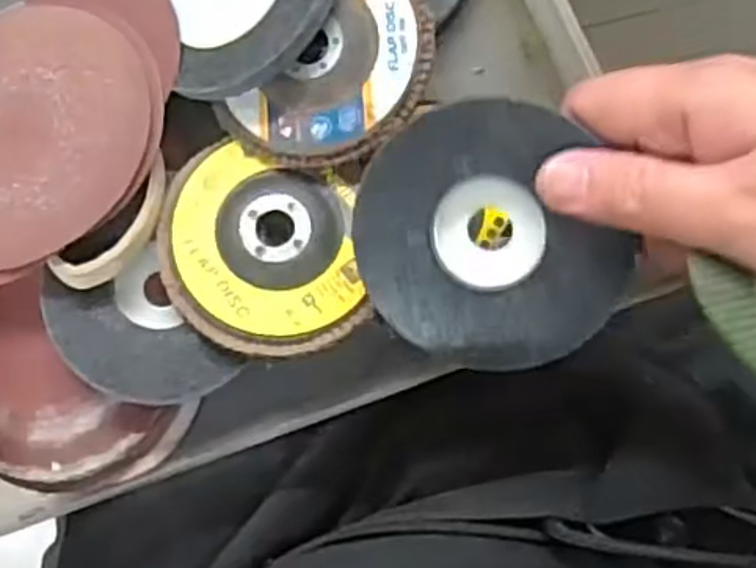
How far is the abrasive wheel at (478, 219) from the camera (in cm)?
33.1
